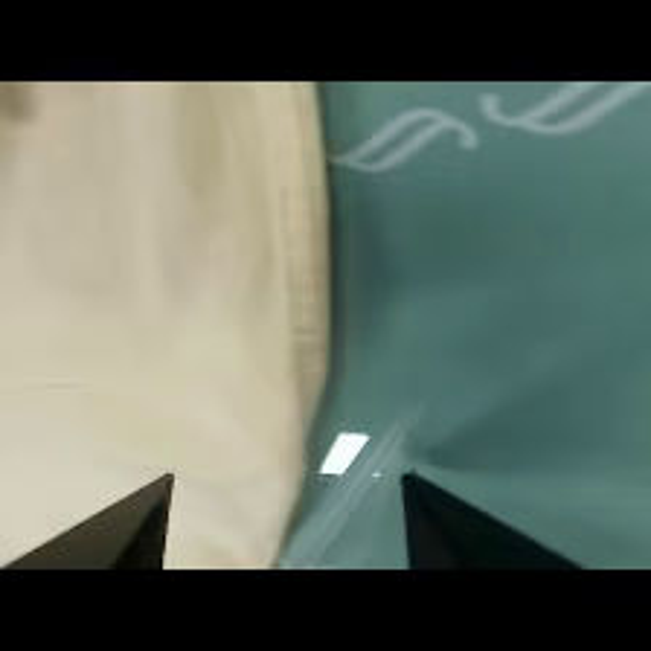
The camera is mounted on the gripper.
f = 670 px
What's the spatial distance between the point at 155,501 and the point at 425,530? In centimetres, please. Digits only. 7
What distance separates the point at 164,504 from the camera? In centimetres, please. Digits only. 18
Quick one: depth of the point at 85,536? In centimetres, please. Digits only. 15
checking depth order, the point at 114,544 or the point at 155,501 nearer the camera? point at 114,544
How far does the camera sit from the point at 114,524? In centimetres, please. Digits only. 15
